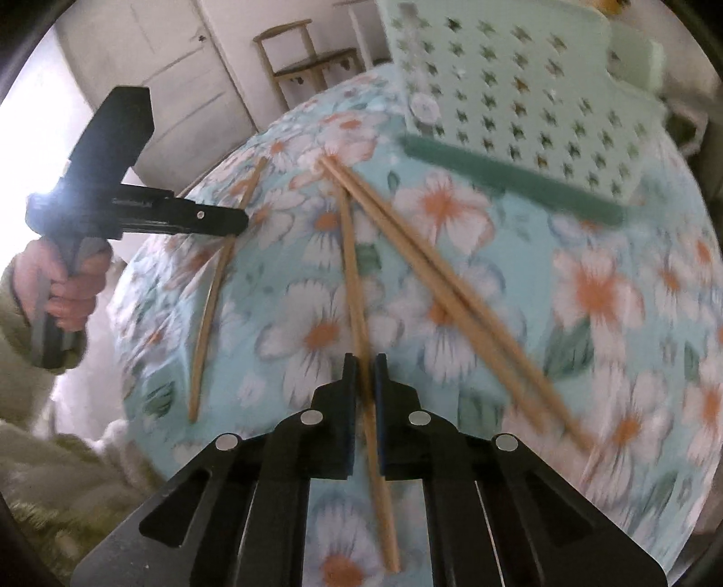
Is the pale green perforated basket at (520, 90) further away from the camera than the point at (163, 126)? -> nope
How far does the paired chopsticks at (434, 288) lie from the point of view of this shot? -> about 12.3 centimetres
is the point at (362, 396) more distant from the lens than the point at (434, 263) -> nope
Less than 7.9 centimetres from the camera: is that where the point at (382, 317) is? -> nope
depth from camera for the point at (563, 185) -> about 12.6 centimetres
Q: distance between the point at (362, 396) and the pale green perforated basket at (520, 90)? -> about 16.5 centimetres
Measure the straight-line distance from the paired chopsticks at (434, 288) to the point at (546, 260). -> about 6.0 centimetres
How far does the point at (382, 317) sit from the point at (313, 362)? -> about 3.7 centimetres
